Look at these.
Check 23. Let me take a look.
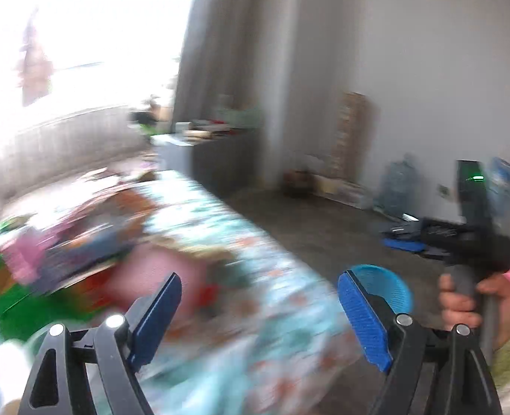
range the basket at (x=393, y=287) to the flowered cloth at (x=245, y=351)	70.6cm.
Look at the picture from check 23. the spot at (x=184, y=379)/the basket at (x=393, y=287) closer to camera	The spot at (x=184, y=379).
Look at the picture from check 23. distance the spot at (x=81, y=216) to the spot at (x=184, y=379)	21.8cm.
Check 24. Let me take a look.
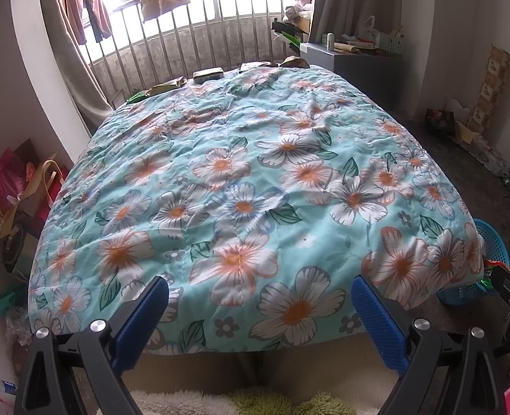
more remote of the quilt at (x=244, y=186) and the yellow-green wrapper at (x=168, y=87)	The yellow-green wrapper.
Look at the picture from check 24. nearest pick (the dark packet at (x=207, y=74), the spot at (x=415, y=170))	The spot at (x=415, y=170).
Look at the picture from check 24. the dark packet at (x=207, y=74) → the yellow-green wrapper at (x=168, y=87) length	9.8cm.
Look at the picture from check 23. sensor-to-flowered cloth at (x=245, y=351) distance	19.9cm.
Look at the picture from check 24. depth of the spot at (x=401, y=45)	96.6cm.
